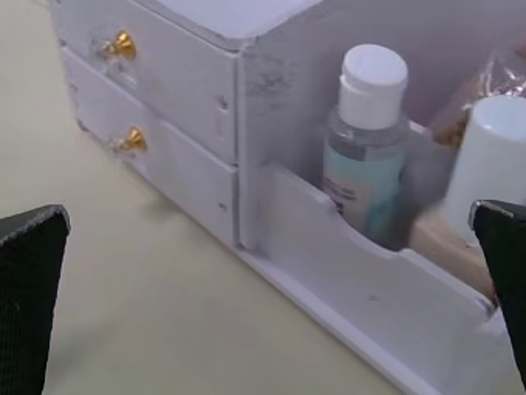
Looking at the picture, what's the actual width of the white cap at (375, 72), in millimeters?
About 23 mm.

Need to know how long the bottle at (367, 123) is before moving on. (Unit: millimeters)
About 71 mm.

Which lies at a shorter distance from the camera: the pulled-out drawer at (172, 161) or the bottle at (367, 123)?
The bottle.

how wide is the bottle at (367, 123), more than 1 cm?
Yes.

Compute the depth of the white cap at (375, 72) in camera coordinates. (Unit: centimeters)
About 21.7 cm.

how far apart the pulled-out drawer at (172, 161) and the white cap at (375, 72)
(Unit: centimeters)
About 12.2 cm.

